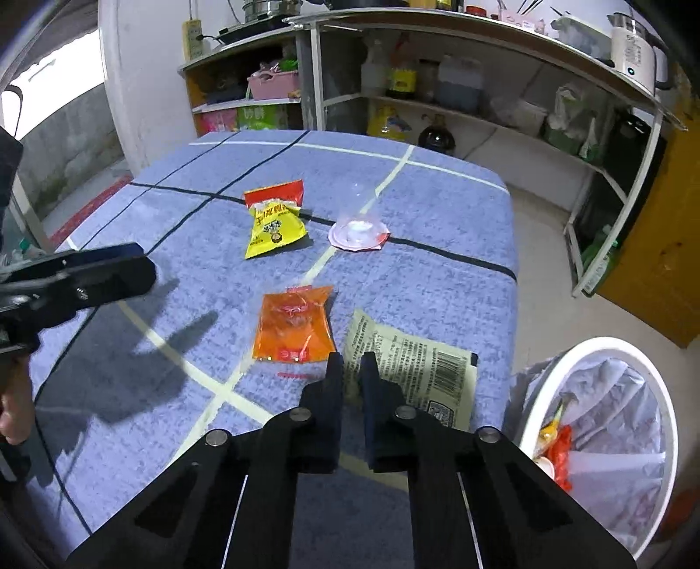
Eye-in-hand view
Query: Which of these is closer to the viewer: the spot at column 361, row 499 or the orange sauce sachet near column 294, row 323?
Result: Should be the spot at column 361, row 499.
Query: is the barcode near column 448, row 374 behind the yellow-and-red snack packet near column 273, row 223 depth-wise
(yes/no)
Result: No
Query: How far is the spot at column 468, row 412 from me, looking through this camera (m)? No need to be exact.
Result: 0.12 m.
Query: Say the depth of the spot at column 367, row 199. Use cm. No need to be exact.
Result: Roughly 24 cm.
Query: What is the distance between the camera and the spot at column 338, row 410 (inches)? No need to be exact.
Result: I'd estimate 3 in.
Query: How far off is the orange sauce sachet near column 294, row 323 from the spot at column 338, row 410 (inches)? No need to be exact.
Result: Just about 3 in.
